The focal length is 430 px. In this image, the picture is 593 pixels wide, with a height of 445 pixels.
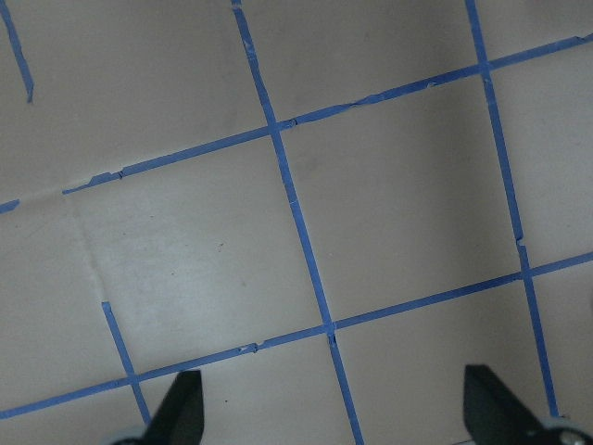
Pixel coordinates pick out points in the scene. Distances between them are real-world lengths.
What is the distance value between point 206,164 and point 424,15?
0.287m

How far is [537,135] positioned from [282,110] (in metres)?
0.288

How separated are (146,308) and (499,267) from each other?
1.382 feet

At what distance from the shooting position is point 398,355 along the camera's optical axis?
1.719ft

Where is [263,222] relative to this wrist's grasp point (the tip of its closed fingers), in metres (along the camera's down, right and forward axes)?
(-0.060, -0.052, 0.337)

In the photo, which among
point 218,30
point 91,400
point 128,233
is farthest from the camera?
point 91,400

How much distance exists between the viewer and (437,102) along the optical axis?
0.475 metres

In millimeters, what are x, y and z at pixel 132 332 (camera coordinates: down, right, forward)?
(131, -200, 519)

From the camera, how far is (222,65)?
0.468m

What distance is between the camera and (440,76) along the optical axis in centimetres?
47.1

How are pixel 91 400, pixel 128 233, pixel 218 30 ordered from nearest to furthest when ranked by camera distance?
pixel 218 30 < pixel 128 233 < pixel 91 400

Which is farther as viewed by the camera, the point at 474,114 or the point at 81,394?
the point at 81,394

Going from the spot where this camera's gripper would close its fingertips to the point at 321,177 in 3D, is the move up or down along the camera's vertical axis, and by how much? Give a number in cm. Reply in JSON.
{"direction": "up", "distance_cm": 11.1}

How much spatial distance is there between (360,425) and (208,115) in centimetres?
41.8

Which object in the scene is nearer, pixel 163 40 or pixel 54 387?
pixel 163 40

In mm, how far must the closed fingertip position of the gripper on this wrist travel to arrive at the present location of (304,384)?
395

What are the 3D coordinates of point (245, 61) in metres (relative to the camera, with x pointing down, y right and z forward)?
(-0.176, -0.057, 0.467)

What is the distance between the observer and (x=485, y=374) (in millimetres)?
135

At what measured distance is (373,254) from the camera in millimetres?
504

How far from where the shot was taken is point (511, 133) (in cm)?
48.1

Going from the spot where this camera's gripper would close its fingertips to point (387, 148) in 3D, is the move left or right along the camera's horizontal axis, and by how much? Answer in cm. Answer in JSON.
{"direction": "right", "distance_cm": 8.9}

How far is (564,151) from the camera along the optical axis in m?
0.484

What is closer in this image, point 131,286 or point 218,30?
point 218,30

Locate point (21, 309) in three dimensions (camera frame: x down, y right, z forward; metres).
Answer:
(0.102, -0.332, 0.515)

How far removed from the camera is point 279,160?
486 millimetres

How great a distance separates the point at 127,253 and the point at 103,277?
42 millimetres

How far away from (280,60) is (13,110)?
30.2 centimetres
